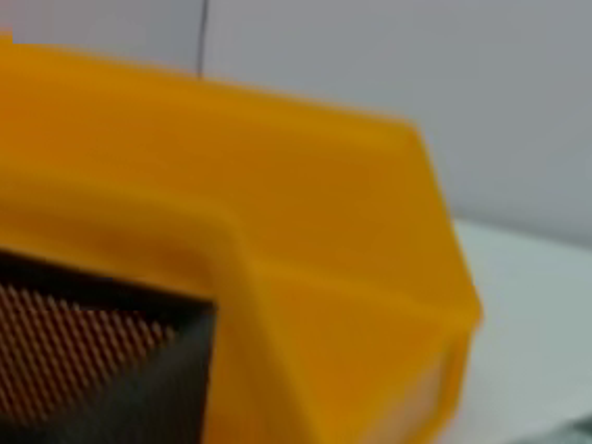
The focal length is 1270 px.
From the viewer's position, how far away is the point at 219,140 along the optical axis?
0.44m

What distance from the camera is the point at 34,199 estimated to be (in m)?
0.32

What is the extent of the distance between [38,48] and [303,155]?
108 millimetres

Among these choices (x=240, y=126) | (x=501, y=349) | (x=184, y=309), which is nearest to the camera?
(x=184, y=309)

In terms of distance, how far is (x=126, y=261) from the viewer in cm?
31.6

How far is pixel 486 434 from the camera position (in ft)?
1.56

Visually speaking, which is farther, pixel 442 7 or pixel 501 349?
pixel 442 7

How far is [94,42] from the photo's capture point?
68.0 centimetres

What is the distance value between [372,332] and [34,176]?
15.0cm

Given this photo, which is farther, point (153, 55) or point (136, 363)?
point (153, 55)

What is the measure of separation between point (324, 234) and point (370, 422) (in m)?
0.11

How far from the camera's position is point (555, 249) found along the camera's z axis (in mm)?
716

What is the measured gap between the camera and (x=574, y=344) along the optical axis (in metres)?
0.57

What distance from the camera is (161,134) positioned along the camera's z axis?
45.0 centimetres

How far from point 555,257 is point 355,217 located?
0.30m

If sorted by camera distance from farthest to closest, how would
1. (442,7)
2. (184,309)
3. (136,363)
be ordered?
(442,7) > (184,309) > (136,363)

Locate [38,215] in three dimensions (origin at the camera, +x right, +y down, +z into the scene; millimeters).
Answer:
(-63, -1, 321)

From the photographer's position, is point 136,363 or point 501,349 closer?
point 136,363

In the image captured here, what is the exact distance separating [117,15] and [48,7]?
0.210ft

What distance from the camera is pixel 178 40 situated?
76.6cm

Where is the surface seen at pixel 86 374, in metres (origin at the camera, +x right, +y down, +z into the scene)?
(-0.047, 0.034, 0.290)

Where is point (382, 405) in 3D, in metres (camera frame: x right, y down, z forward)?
(0.024, 0.051, 0.349)

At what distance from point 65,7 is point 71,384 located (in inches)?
15.34
